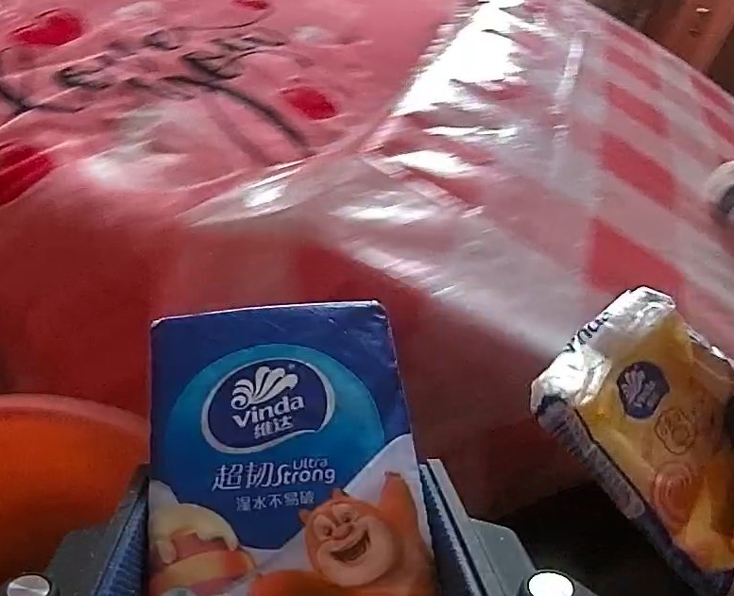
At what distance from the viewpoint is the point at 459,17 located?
537 mm

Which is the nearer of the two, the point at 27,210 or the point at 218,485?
the point at 218,485

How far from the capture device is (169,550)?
9.1cm

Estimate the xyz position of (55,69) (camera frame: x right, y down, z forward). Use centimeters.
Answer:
(-24.6, -19.2, 39.6)

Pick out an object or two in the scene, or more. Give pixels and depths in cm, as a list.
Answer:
- yellow wrapper (666, 441): 12.7 cm
- pink blanket (109, 26): 47.2 cm
- blue Vinda tissue pack (288, 469): 10.2 cm

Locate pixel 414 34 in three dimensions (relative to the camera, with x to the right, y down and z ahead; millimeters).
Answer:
(59, -293, 599)

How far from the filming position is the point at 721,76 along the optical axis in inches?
54.86

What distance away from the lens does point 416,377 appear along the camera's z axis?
208 millimetres

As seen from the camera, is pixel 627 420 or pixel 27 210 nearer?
pixel 627 420

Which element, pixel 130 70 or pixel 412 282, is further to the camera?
pixel 130 70

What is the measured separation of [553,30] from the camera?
46.0 cm

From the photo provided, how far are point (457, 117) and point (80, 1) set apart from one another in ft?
1.514

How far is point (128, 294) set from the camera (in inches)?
11.05

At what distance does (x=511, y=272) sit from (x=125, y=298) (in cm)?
19.1

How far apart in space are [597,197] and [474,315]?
5.27 inches

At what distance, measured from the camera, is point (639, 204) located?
299mm

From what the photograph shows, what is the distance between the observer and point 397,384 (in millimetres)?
118

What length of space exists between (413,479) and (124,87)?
394mm
